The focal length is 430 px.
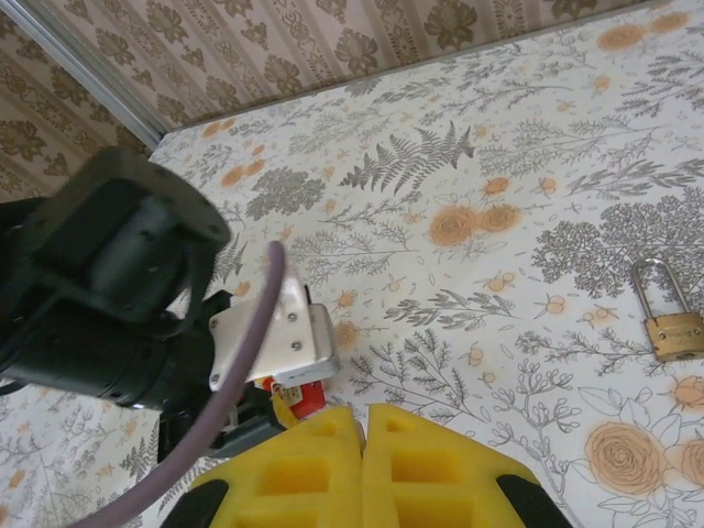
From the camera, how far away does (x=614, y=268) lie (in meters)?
0.308

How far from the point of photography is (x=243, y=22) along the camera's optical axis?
63.5 cm

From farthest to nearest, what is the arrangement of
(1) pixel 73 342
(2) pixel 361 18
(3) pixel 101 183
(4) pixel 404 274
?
(2) pixel 361 18, (4) pixel 404 274, (1) pixel 73 342, (3) pixel 101 183

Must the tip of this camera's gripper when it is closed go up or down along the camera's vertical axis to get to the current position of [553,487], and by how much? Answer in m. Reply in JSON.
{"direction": "down", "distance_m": 0.098}

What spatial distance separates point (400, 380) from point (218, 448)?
143mm

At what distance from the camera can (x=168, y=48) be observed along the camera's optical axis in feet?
2.348

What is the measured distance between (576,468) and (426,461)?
0.237 meters

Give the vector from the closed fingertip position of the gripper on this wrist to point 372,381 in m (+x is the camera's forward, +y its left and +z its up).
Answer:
(0.253, -0.013, -0.059)

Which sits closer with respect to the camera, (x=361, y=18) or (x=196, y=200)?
(x=196, y=200)

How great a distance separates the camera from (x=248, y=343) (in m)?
0.135

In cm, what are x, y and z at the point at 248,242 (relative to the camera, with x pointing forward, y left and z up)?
(52.4, 13.1, 2.6)

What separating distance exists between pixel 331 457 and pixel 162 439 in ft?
0.808

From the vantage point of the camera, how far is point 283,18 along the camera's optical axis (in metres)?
0.612

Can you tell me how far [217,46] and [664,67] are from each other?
24.04 inches

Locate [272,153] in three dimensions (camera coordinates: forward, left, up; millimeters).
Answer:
(613, 119, 157)

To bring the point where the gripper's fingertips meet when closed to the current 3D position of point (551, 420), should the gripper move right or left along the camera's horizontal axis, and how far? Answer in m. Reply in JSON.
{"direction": "right", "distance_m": 0.125}

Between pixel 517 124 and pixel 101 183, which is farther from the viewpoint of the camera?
pixel 517 124

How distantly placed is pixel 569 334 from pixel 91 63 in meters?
0.890

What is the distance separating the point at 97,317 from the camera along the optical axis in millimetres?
216

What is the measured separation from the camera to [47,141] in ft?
2.421

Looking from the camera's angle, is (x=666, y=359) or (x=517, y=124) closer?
(x=666, y=359)

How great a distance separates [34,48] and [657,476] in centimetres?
99.0

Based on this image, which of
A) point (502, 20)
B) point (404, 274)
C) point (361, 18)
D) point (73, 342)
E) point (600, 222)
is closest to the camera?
point (73, 342)

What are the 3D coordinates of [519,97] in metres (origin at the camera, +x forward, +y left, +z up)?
(0.450, -0.173, 0.175)

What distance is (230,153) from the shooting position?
2.211ft

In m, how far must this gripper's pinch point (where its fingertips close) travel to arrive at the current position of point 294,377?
0.170

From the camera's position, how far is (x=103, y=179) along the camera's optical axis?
0.175m
